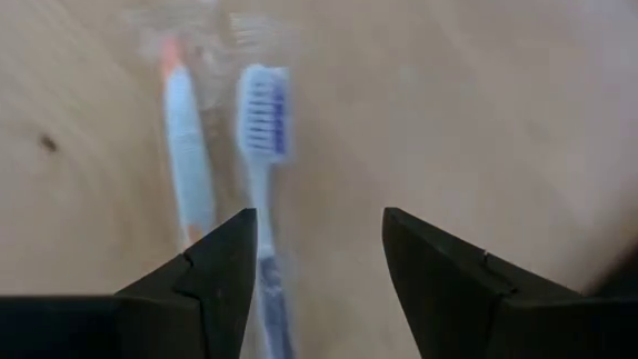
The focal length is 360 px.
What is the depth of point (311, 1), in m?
0.119
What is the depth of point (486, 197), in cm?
13.4
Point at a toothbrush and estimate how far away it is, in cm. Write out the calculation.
Pixel: (187, 152)
Endpoints: (168, 143), (204, 138)
Size in the image = √((204 − 168)² + (143 − 138)²) = 36 px
True size ≈ 1.2 cm
Distance = focal length × true size ÷ size in the image = 360 × 1.2 ÷ 36 = 12.0 cm
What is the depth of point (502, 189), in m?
0.134
